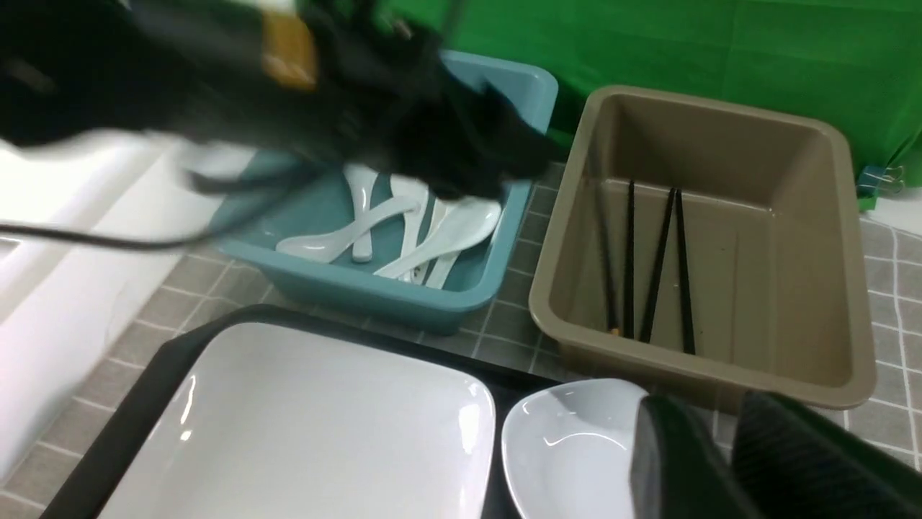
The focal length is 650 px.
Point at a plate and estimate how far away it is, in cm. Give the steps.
Pixel: (315, 427)
Opposite edges: (158, 420), (495, 420)
Apparent size = 495 − 158 = 337 px
True size ≈ 24.1 cm
Distance from the camera = focal length × true size / apparent size = 650 × 24.1 / 337 = 46.5 cm
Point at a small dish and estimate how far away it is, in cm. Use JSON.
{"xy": [571, 422], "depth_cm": 48.1}
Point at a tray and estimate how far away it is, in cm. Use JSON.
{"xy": [81, 498], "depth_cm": 42.9}
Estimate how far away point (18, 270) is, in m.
0.428
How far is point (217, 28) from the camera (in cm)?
23.7
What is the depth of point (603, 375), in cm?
50.9
